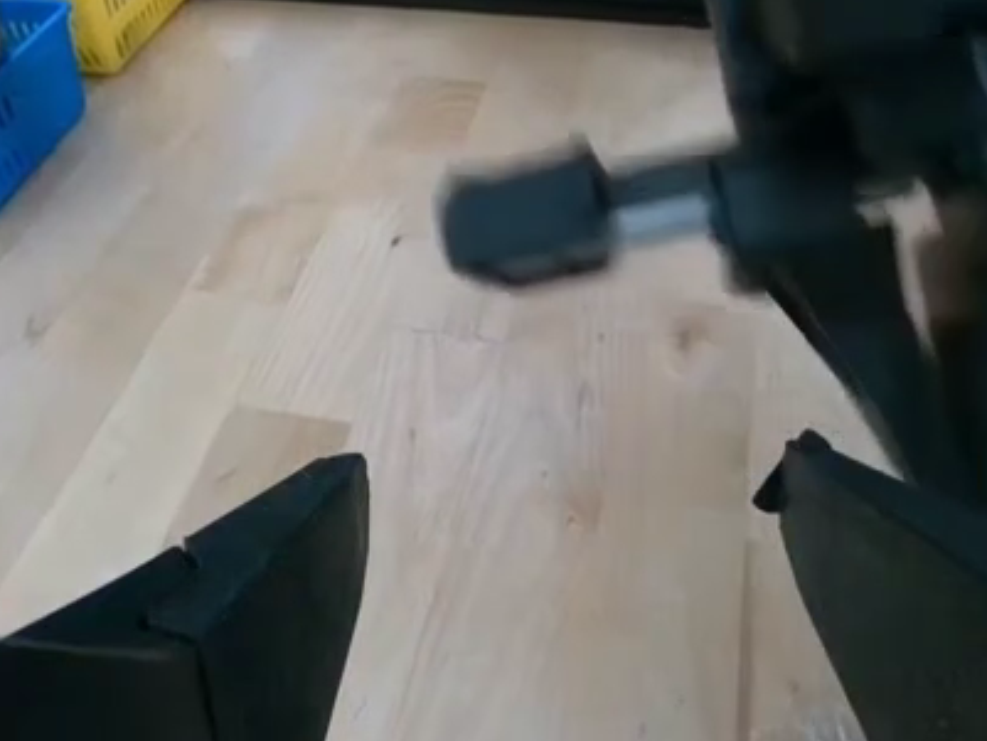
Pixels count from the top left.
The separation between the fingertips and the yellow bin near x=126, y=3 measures 43.3 centimeters.
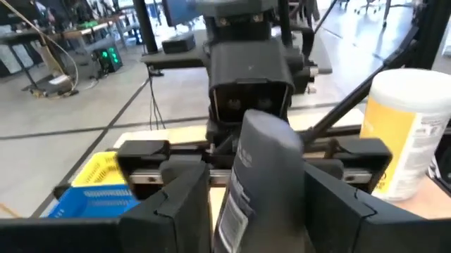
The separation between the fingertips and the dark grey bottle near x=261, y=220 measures 3.0 centimeters.
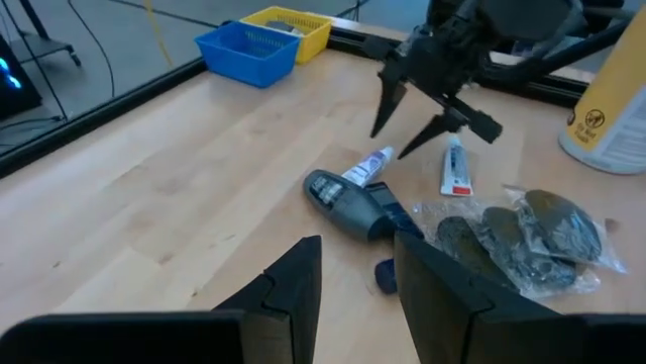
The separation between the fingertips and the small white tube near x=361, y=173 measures 27.2 centimeters.
